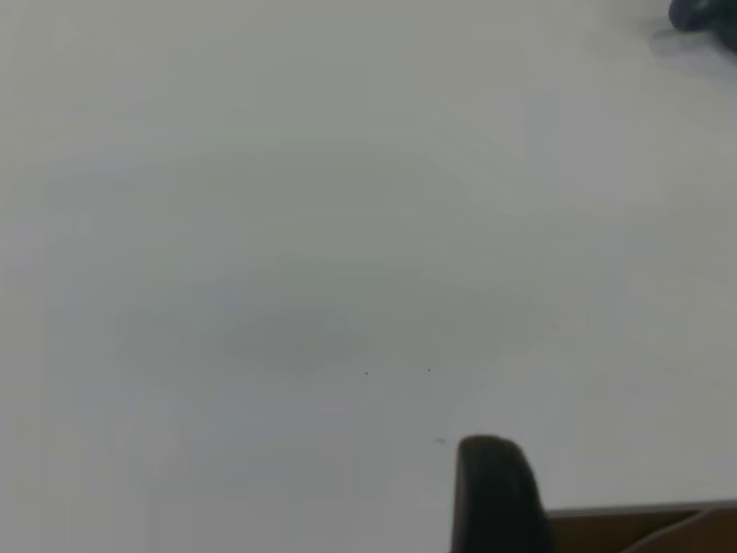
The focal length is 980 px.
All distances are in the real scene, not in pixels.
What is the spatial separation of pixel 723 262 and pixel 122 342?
1.030 ft

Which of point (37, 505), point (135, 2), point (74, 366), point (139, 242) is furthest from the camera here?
point (135, 2)

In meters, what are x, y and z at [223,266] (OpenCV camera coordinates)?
(-0.077, -0.005, 0.512)

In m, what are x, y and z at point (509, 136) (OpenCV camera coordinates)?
(0.079, -0.078, 0.553)

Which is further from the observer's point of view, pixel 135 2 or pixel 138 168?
pixel 135 2

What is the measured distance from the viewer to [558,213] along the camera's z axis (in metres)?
0.533

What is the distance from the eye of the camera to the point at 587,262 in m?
0.520

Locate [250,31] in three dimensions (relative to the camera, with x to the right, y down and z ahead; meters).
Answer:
(-0.070, -0.145, 0.578)

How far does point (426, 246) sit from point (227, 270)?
10.6 centimetres

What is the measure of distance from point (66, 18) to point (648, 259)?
0.360 m

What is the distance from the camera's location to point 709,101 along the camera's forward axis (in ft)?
1.863

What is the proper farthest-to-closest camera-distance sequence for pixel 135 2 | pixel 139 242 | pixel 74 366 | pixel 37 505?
1. pixel 135 2
2. pixel 139 242
3. pixel 74 366
4. pixel 37 505

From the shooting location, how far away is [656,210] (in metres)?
0.535

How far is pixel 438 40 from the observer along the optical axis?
0.580 meters

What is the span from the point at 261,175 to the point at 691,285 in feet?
0.770

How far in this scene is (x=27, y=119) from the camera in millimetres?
546

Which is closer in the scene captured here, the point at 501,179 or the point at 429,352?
the point at 429,352

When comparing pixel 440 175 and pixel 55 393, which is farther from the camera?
pixel 440 175

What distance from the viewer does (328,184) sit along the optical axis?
1.757ft

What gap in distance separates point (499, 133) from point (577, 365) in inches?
5.57

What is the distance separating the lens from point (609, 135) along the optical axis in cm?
55.6

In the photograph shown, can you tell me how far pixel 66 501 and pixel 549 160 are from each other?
0.309 m

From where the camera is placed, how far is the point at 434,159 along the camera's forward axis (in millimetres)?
545
